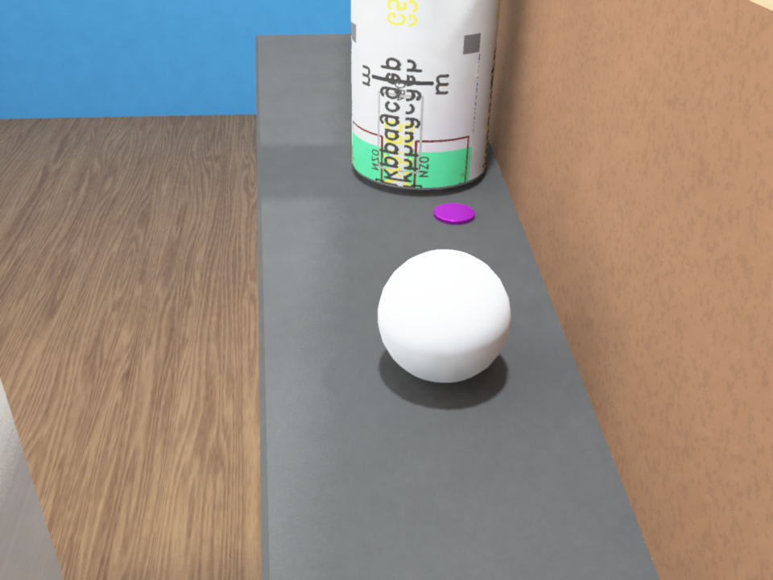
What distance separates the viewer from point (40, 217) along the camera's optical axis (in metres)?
2.36

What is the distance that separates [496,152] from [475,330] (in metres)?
0.20

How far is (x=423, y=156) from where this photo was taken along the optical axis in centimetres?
33.7

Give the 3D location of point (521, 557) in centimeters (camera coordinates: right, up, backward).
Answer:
(3.2, -6.2, -17.6)

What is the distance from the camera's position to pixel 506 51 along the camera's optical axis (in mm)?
362

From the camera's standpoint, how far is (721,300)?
142 mm

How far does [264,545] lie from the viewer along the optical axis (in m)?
0.18

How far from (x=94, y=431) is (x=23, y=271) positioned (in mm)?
763

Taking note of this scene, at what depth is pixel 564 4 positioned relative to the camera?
256 millimetres

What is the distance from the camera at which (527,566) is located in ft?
0.57

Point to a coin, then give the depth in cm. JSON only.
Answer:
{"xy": [454, 213], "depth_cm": 32.8}

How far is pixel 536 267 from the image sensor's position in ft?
0.96

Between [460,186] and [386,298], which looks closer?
[386,298]

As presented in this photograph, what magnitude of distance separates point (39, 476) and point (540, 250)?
139.3 cm

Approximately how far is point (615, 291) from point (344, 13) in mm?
3105

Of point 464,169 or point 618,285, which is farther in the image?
point 464,169

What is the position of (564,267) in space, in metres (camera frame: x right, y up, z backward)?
(0.060, 0.007, -0.254)

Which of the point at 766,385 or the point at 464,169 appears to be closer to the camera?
the point at 766,385
